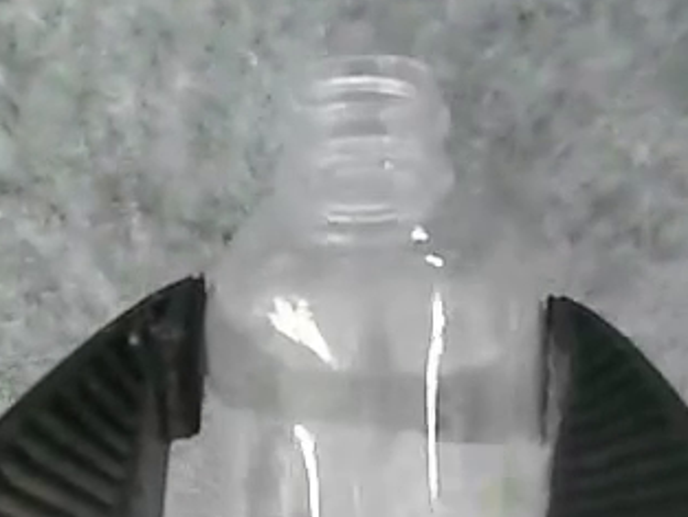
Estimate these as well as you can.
1. Work out how far pixel (x=141, y=56) is from the camera's viewpoint. Answer in m.
0.131 meters.
2. How far from the camera would you say pixel (x=669, y=364) is? Answer in m.
0.149 meters.
3. the depth at pixel (x=473, y=141)? Answer in m.
0.131 meters.
